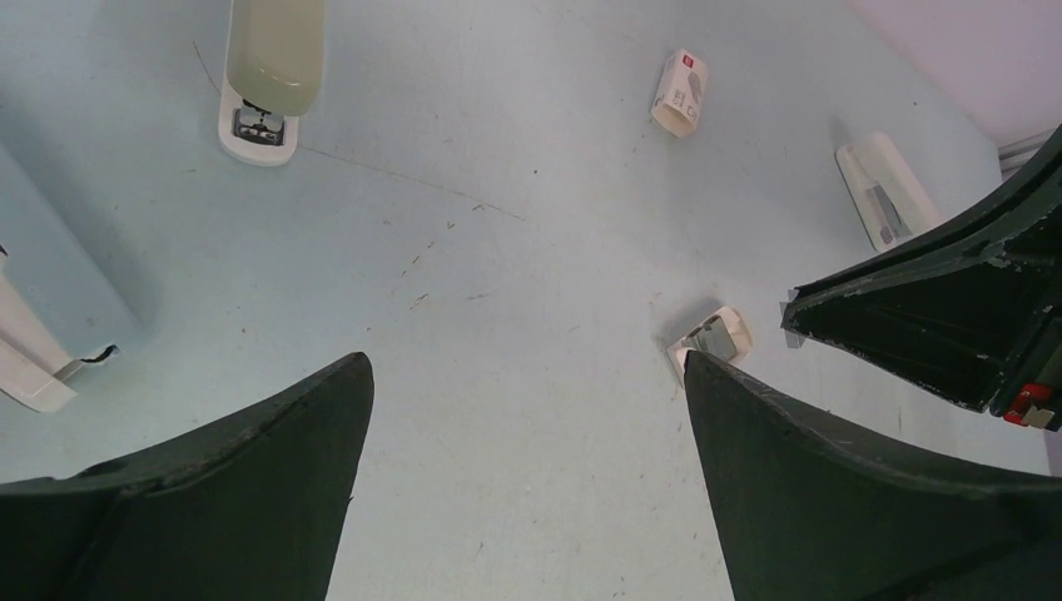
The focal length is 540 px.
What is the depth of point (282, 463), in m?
0.096
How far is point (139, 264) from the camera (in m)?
0.198
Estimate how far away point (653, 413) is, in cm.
31.5
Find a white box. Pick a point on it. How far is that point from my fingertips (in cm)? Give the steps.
Where the fingertips would meet: at (528, 366), depth ≈ 14.9 cm
White box: at (684, 80), depth ≈ 36.5 cm
Ahead = object depth - fingertip depth = 36.5 - 14.9 = 21.6 cm
Right of the fingertips ≈ 10.4 cm
Down from the fingertips ≈ -16.9 cm
Total distance = √(ahead² + right² + down²) = √(21.6² + 10.4² + (-16.9)²) = 29.3 cm
